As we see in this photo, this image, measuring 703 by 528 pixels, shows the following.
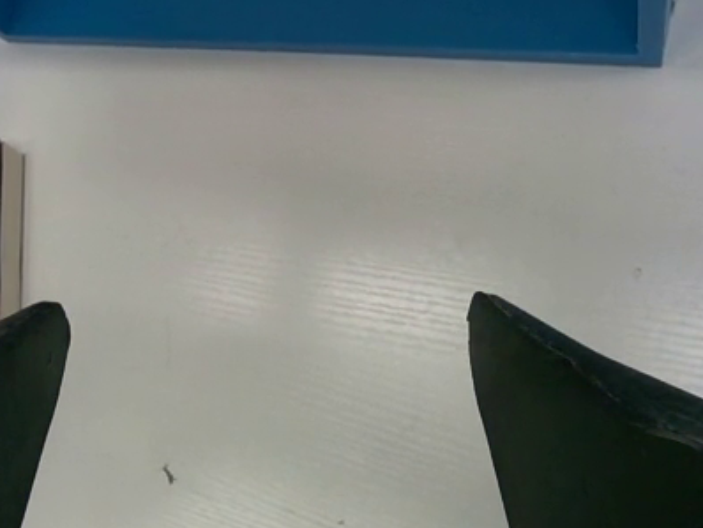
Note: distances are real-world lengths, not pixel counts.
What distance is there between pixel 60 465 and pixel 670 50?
44.2cm

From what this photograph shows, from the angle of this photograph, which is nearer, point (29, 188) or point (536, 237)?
point (536, 237)

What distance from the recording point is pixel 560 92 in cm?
38.7

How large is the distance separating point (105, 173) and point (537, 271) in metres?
0.308

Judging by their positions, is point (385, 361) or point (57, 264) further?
point (57, 264)

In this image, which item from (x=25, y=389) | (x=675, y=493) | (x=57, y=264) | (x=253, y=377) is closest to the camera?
(x=675, y=493)

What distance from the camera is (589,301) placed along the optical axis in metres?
0.361

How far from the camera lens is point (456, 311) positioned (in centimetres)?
38.3

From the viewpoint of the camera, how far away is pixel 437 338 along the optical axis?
1.259 ft

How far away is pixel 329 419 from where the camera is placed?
39.6cm

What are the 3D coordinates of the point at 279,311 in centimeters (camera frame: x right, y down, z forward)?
(-4.4, 2.8, 42.0)

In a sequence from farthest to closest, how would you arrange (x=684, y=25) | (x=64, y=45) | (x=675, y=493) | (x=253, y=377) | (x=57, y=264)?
(x=64, y=45)
(x=57, y=264)
(x=253, y=377)
(x=684, y=25)
(x=675, y=493)

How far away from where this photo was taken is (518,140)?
0.390 meters

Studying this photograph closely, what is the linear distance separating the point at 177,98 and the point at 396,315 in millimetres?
226

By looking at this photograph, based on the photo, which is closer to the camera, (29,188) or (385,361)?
(385,361)

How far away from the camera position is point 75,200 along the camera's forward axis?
49.7 centimetres

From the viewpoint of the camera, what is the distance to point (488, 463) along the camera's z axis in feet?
1.190

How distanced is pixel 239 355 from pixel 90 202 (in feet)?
0.560

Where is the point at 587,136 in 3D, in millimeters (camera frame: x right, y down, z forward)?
(124, -68, 377)

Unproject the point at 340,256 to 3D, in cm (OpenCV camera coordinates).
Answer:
(-0.7, -0.4, 41.4)

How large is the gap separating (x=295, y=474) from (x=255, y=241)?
14.1cm

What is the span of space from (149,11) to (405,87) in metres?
0.213

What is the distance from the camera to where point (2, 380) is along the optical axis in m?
0.112
